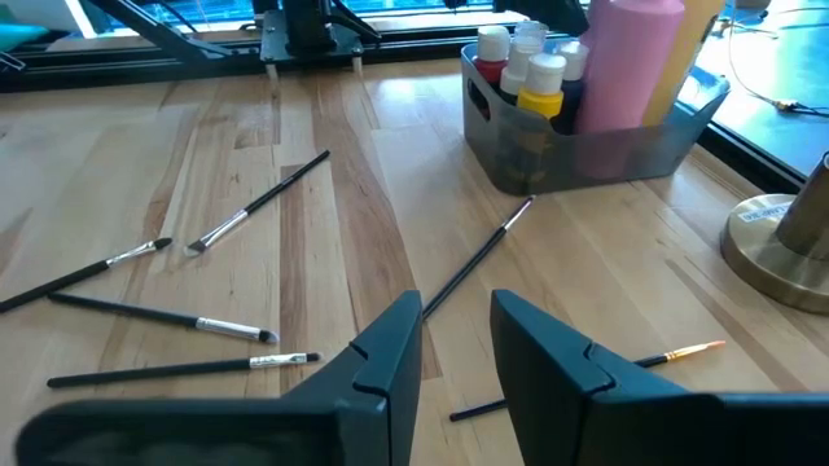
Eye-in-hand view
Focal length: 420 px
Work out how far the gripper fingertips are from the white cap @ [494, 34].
around 11.8 in
